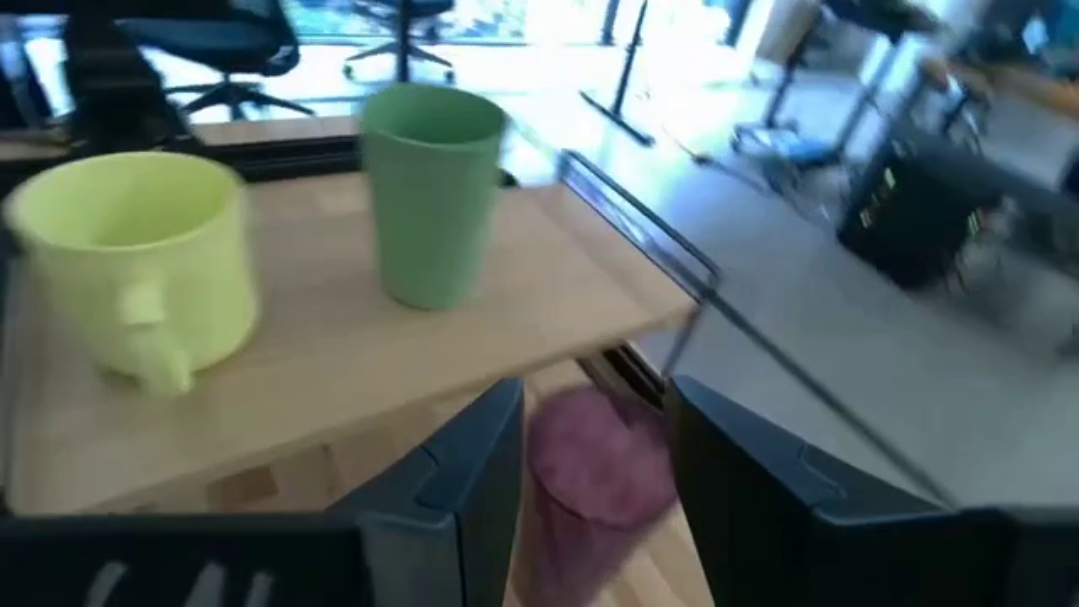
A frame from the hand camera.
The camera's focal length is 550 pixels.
Physically, the green cup is about 14 centimetres in length.
Width-wise, the green cup comes in at 7 centimetres.
A straight line from the green cup at (432, 127) to the yellow mug at (125, 220) would be 17 centimetres long.
The photo places the green cup at a depth of 34 centimetres.
